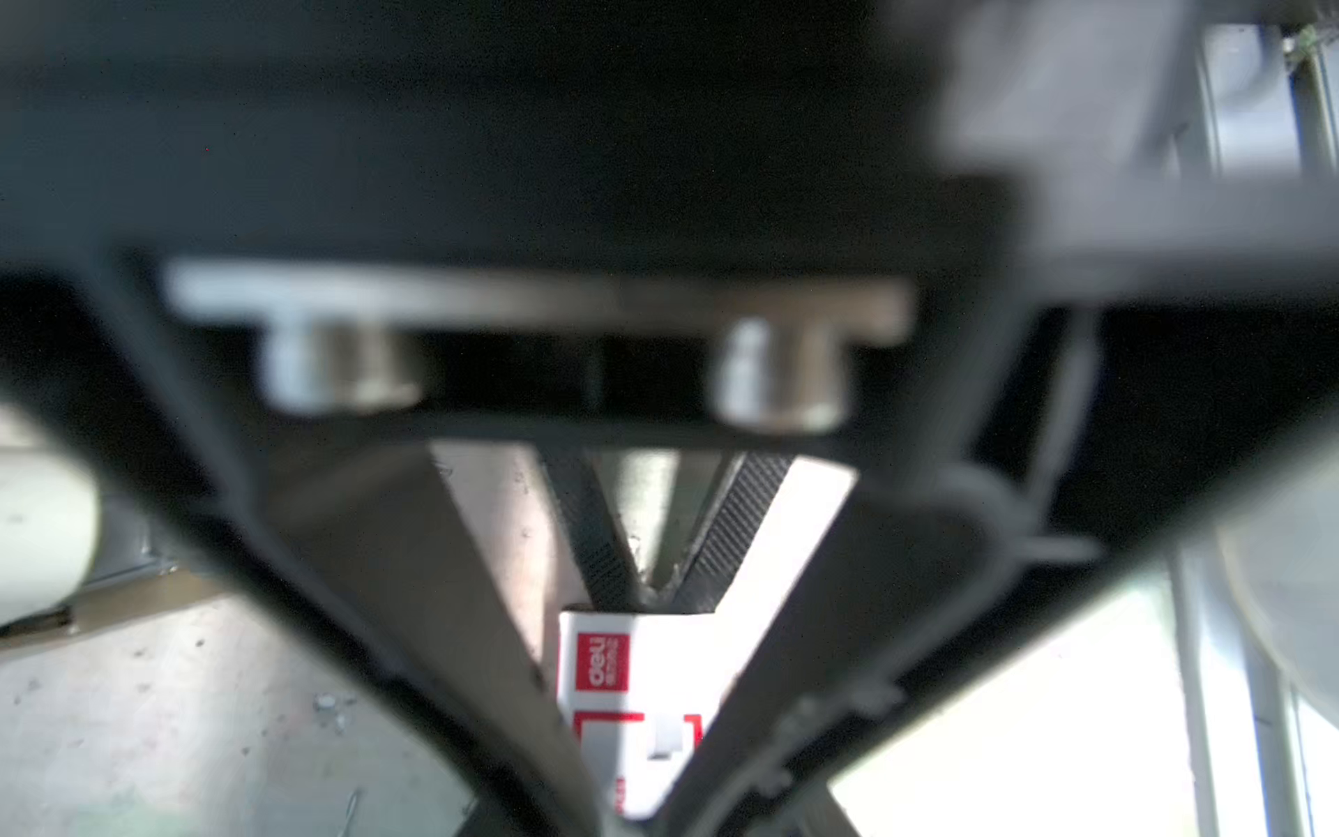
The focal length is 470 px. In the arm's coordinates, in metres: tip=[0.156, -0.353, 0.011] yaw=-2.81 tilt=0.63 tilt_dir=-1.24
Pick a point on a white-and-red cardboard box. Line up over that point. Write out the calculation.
White-and-red cardboard box: pixel (638, 651)
Spot straight below the gripper: (648, 728)
Offset right in the picture ~ -0.002 m
Offset up in the picture ~ 0.016 m
Picture right, in the arm's axes = (cos(yaw), sin(yaw)) = (cos(-2.81), sin(-2.81)) = (-0.946, -0.326)
Picture up, in the arm's axes = (-sin(yaw), cos(yaw)) = (0.326, -0.946)
Move = offset right * picture right + offset up * picture up = -0.002 * (-0.946, -0.326) + 0.016 * (0.326, -0.946) = (0.007, -0.014) m
Goal = tip + move = (0.156, -0.353) + (0.007, -0.014) = (0.163, -0.367) m
Distance to move = sqrt(0.007**2 + (-0.014)**2) = 0.016 m
Lined up already (within 0.02 m)? 0.016 < 0.02, so yes
